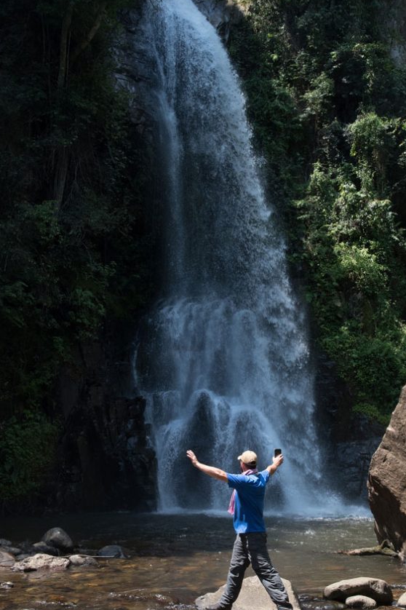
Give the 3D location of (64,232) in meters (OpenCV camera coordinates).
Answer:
(-3.15, -1.65, 16.09)

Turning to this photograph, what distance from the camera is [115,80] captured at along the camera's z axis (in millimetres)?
20175

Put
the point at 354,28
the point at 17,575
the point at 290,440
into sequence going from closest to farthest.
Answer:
the point at 17,575, the point at 290,440, the point at 354,28

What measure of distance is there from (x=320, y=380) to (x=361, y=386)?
3.23 ft

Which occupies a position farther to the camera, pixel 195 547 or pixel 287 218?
pixel 287 218

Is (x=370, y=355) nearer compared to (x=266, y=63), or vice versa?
(x=370, y=355)

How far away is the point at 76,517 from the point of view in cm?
1317

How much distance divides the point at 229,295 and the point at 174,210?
11.4ft

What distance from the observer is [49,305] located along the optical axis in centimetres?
1486

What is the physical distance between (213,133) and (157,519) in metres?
12.8

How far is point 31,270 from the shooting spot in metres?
13.9

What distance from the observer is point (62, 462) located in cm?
1447

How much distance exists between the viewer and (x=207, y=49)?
77.1 ft

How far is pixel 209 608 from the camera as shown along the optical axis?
6369 millimetres

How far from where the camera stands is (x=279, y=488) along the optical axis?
583 inches

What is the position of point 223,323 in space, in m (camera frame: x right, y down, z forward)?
(0.50, 0.47, 17.58)

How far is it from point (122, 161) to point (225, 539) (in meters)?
11.8

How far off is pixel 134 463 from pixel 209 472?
9.08 m

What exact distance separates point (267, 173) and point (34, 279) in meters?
9.86

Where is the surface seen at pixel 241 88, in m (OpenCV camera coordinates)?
(1.25, -7.09, 23.17)

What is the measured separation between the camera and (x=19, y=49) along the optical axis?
58.1 ft

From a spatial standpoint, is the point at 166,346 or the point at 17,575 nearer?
the point at 17,575

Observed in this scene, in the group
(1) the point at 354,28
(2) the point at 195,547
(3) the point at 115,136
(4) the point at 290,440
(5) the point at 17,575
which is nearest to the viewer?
(5) the point at 17,575
